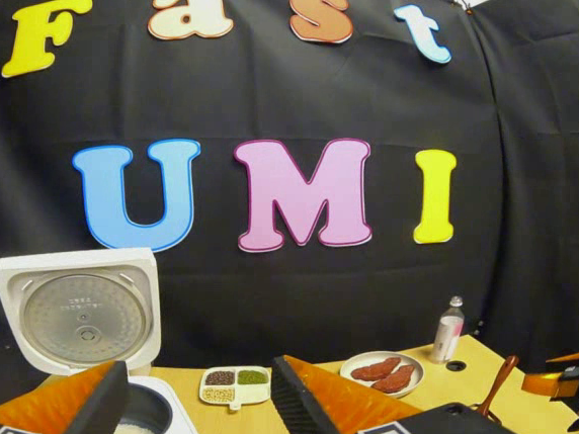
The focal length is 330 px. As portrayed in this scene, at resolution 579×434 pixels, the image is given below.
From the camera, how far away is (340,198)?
82.7 centimetres

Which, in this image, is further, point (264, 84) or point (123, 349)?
point (264, 84)

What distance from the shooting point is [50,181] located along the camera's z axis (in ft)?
2.183

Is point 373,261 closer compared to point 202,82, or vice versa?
point 202,82

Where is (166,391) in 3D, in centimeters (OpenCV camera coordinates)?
(-17.4, 32.0, 42.2)

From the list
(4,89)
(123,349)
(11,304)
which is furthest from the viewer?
(4,89)

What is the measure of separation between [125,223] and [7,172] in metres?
0.391

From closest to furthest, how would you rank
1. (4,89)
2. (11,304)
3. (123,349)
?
1. (11,304)
2. (123,349)
3. (4,89)

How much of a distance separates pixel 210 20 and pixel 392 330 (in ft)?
3.658

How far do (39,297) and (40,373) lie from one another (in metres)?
0.664

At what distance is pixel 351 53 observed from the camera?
2.635 ft

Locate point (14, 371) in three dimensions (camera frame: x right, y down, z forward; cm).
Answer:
(-80.2, 57.8, 62.4)

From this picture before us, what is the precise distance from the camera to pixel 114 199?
2.326 ft

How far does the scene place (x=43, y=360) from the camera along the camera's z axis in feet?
1.156

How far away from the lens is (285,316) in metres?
0.825

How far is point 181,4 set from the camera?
70.7cm

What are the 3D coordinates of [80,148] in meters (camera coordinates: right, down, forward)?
(-0.519, -0.206, 0.678)

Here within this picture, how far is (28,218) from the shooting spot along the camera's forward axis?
64.7 centimetres

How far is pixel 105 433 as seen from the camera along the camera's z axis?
0.272ft

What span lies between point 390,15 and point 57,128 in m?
1.070

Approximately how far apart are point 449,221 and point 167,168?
811 mm

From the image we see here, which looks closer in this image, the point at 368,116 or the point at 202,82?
the point at 202,82

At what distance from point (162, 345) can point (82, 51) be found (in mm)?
976
